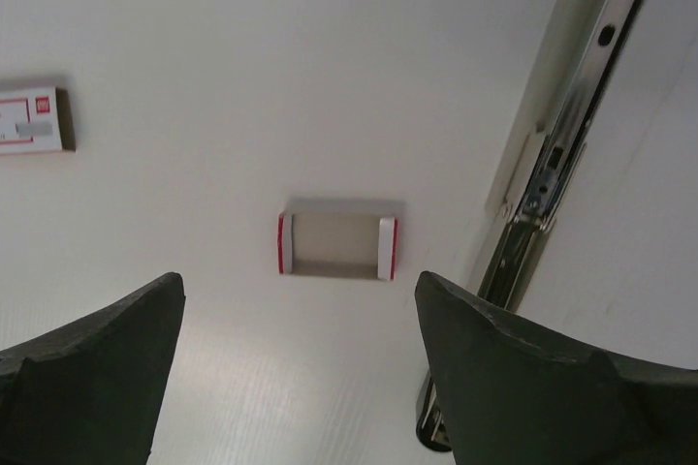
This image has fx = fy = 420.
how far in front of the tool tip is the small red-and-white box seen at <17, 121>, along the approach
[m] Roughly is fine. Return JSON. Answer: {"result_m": 0.14}
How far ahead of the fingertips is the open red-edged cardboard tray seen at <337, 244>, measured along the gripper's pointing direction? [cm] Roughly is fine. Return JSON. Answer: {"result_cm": 7}
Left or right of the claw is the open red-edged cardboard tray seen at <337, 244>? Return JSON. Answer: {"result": "right"}
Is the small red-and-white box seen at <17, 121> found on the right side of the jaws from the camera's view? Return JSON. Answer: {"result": false}
